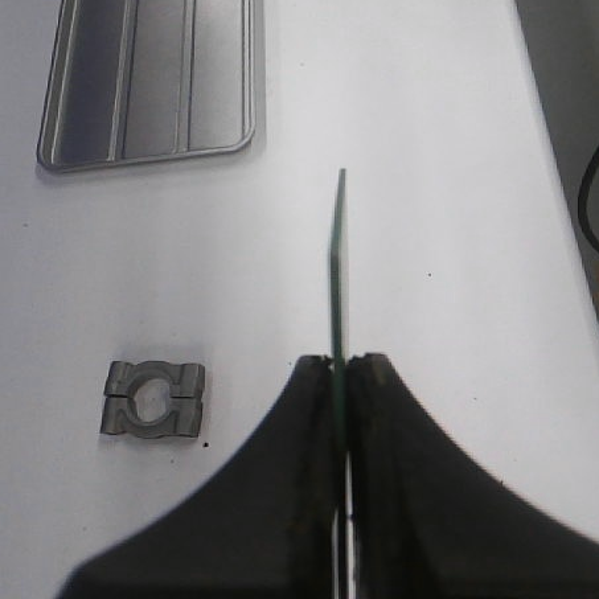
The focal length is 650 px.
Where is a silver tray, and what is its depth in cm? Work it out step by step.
Position in the image: (151, 82)
Edge pixels: (52, 68), (253, 68)
Size in pixels = 253 - 52 = 201 px
True size: about 14.1 cm
Distance from the camera = focal length * true size / size in pixels = 650 * 14.1 / 201 = 45.6 cm
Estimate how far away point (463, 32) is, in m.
0.43
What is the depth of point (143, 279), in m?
0.39
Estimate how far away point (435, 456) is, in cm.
8.3
